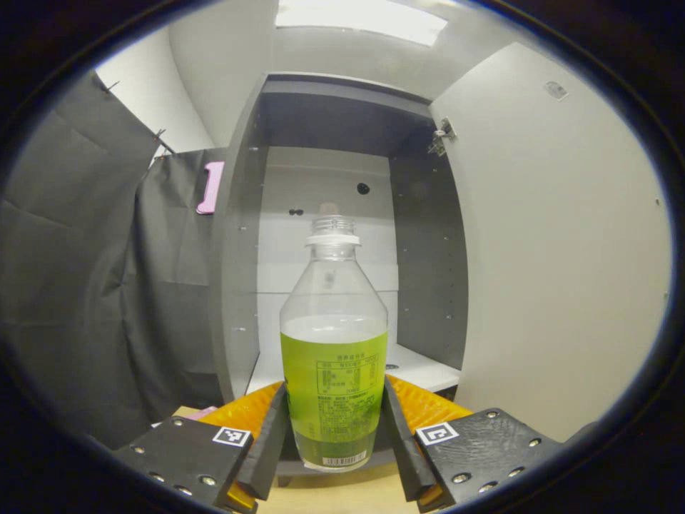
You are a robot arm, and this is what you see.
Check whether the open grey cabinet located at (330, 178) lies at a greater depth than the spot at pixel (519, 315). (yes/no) yes
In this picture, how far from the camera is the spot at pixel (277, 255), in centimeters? around 55.6 centimeters
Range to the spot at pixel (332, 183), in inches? around 24.8 inches
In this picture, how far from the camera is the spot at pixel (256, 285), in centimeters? around 51.4 centimeters
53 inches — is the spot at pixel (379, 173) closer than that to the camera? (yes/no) yes
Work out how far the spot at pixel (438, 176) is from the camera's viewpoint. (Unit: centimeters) around 42.8 centimeters
